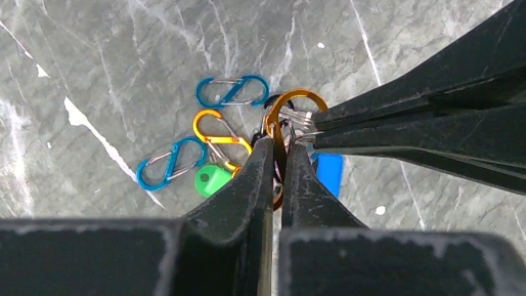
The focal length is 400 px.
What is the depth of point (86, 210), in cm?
27.4
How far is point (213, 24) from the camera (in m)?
0.288
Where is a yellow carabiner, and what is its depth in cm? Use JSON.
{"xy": [211, 140], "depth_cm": 28.3}
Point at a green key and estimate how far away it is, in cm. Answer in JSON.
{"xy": [213, 177], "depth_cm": 28.1}
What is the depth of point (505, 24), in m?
0.093
